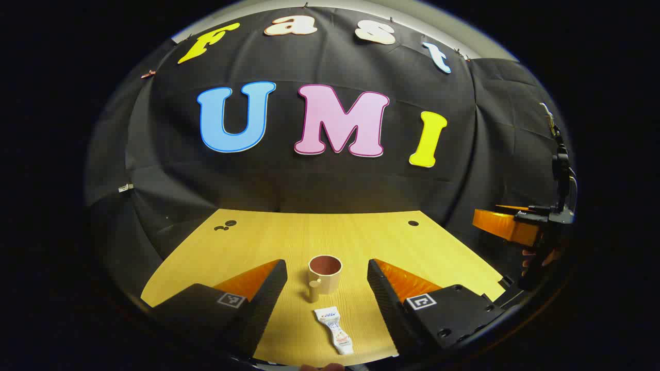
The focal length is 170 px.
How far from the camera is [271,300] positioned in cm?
9.2

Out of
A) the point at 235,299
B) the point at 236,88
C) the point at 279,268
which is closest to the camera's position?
the point at 235,299

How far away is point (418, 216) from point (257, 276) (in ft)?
2.804

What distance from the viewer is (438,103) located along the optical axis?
0.544 meters

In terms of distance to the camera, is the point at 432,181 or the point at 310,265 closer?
the point at 310,265

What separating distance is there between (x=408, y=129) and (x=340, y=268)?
2.113 feet

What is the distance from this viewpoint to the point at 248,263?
15.62 inches

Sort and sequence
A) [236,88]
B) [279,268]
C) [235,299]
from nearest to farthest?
1. [235,299]
2. [279,268]
3. [236,88]

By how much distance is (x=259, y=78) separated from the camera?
44.0 cm

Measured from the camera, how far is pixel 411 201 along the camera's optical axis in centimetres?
78.8

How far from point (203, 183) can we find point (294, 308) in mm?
688

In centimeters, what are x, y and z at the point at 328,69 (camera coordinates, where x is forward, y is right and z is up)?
(46.3, -0.7, 51.4)

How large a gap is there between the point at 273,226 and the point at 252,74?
0.689 meters

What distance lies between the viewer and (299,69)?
0.450 metres

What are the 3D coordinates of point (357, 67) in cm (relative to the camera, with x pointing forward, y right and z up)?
(46.5, 10.6, 54.4)

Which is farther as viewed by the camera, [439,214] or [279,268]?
[439,214]

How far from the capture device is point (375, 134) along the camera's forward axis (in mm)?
605

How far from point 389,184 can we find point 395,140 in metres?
0.225

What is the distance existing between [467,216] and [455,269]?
558mm

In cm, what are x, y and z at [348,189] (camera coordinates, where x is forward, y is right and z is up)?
(71.5, 8.2, 0.2)

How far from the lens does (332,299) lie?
1.045 ft

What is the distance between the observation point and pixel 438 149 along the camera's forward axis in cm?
65.4
